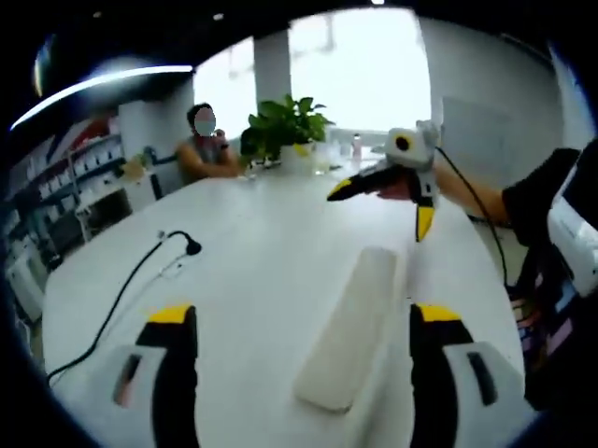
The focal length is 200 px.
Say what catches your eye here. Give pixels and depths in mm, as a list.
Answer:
- potted plant (285,121): 797 mm
- small stand (192,247): 350 mm
- white table (252,271): 306 mm
- seated person (201,154): 1095 mm

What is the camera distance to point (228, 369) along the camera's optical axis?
156 millimetres

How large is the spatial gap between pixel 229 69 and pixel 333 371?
386.6 cm

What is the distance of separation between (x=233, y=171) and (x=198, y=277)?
0.768 meters

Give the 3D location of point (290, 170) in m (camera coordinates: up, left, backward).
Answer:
(0.241, 0.066, -0.872)

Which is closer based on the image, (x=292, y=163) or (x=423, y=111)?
(x=292, y=163)

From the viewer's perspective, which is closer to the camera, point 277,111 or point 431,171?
point 431,171

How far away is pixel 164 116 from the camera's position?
342.5 cm

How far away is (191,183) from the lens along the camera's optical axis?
1075mm

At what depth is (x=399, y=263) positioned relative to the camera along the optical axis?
294 millimetres

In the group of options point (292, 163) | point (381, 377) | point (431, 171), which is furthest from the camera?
point (292, 163)

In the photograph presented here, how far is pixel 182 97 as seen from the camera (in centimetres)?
307.9

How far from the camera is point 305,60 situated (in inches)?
79.00

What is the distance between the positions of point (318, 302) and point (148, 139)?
5.170 metres

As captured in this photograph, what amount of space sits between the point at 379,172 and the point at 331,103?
2.446m

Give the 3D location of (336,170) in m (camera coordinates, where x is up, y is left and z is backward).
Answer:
(0.248, -0.152, -0.890)

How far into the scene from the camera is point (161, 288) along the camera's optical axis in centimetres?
26.1

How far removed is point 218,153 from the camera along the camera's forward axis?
3.668ft
